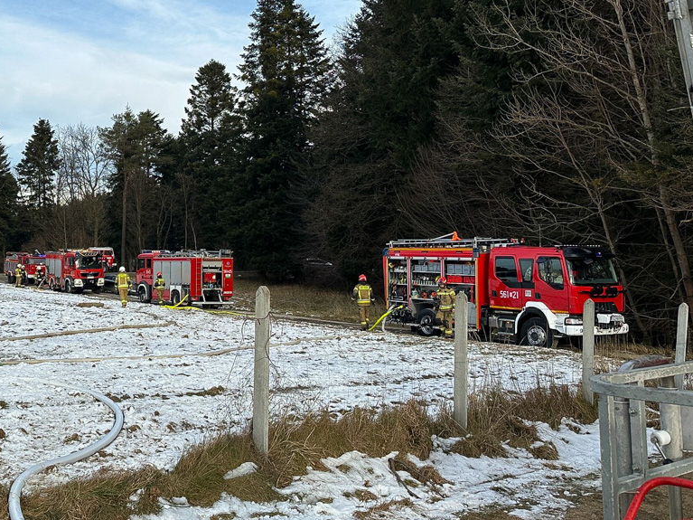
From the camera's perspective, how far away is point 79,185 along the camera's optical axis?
63.9 meters

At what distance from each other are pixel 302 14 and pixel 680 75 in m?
40.0

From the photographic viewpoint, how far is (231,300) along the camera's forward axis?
35.4m

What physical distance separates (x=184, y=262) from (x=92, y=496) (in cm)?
2601

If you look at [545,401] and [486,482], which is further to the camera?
[545,401]

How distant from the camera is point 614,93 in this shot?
68.2ft

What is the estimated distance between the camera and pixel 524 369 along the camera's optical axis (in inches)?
454

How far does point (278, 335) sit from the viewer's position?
55.2ft

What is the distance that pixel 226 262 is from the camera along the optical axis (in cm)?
3072

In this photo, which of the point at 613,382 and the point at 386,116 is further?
the point at 386,116

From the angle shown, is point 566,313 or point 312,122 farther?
point 312,122

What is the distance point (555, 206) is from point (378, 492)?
19064 millimetres

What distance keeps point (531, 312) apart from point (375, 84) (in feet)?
65.4

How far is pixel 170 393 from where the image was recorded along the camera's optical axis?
8620 mm

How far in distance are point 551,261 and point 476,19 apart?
388 inches

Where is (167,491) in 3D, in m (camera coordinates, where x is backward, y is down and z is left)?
(-4.84, 1.68, 1.30)

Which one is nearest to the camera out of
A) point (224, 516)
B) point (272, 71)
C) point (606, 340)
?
point (224, 516)

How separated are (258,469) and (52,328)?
1357cm

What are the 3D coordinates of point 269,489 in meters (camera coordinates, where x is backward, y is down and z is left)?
(-5.18, 1.79, 0.60)

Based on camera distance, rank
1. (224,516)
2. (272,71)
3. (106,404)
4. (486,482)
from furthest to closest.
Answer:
1. (272,71)
2. (106,404)
3. (486,482)
4. (224,516)

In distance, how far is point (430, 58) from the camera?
30.5 m

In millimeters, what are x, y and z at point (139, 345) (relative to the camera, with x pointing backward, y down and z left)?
(-14304, 1829, 4457)

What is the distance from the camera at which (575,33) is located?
69.5 feet
